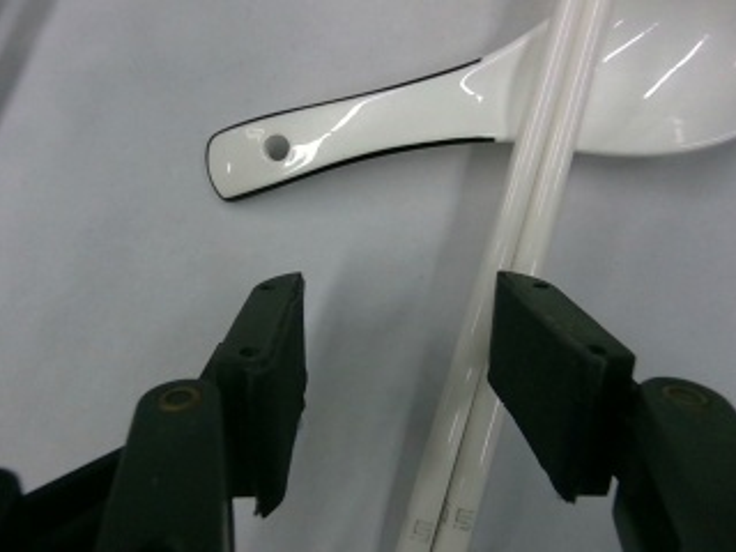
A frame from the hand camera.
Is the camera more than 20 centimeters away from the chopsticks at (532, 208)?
no
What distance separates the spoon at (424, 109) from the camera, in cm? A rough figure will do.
11 centimeters
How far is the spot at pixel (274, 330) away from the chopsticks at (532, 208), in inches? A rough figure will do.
3 inches
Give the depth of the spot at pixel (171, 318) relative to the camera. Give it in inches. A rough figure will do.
5 inches
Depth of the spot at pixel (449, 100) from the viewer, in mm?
113 millimeters
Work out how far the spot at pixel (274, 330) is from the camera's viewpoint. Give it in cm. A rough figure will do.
8 centimeters
